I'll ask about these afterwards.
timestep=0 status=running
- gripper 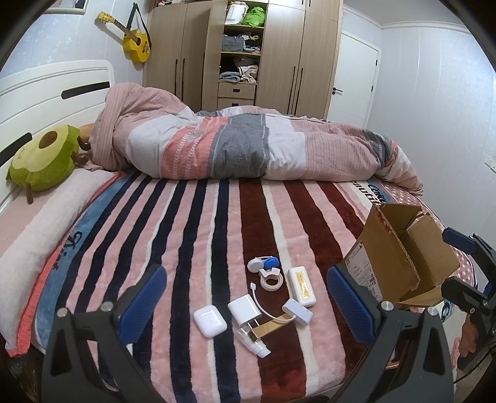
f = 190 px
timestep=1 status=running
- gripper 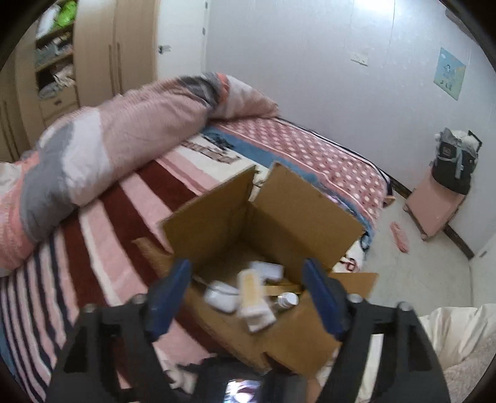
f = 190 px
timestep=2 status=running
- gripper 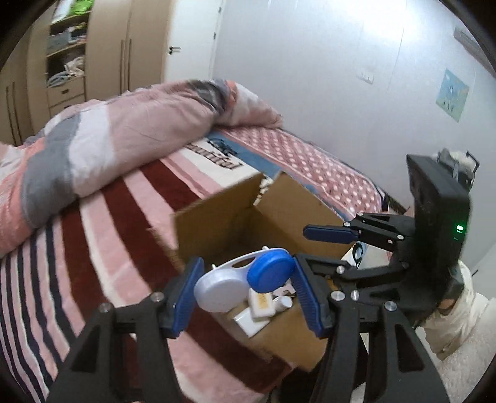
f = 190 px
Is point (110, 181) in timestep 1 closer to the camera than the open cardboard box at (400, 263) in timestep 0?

No

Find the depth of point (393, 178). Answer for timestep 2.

138.8 cm

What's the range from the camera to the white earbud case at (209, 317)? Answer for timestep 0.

26.7 cm

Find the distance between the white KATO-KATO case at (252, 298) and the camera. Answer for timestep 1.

25.2 cm

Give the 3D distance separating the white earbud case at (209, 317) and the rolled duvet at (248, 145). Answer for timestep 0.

49.4 cm

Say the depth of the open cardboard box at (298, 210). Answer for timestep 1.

24.4 cm

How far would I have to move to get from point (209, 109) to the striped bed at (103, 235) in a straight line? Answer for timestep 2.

55.9 cm

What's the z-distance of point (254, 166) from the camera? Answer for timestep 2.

58.9 cm

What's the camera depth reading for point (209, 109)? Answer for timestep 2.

63.4 cm

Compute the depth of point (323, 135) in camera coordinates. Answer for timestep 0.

68.6 cm

